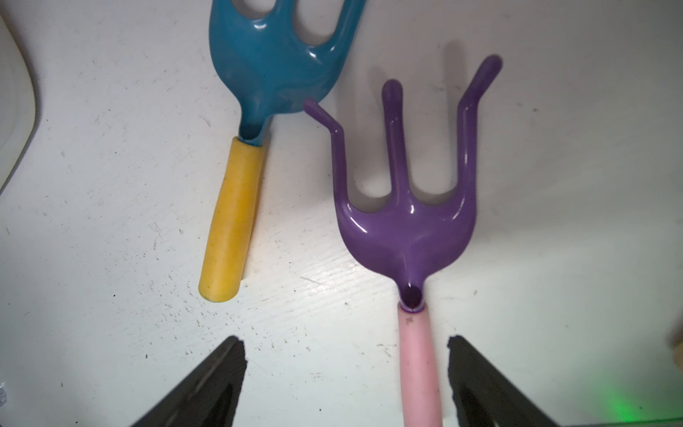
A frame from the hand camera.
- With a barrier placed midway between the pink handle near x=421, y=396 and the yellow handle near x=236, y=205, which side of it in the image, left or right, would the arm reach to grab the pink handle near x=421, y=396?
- right
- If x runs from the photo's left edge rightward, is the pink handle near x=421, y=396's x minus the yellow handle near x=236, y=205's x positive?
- yes
